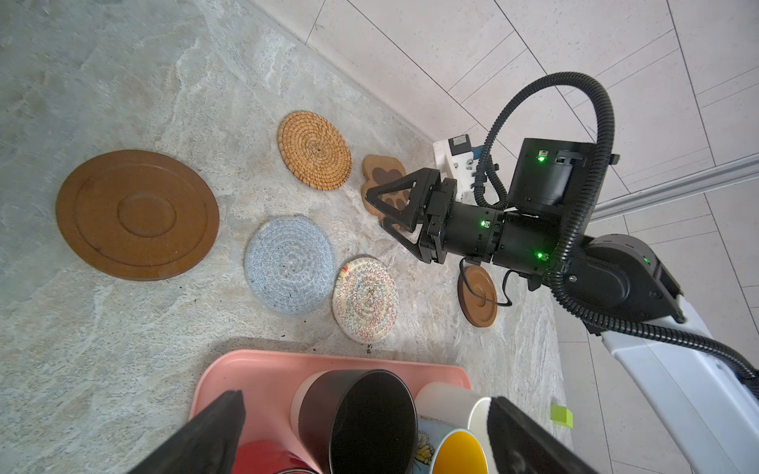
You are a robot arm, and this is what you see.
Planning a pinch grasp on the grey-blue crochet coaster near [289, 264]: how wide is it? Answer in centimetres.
10.6

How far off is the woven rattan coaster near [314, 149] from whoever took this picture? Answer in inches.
14.2

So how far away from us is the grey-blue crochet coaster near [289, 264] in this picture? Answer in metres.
0.301

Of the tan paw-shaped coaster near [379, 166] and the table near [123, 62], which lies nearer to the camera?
table

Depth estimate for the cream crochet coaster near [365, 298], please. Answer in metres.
0.351

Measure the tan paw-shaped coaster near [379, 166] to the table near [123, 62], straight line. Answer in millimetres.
309

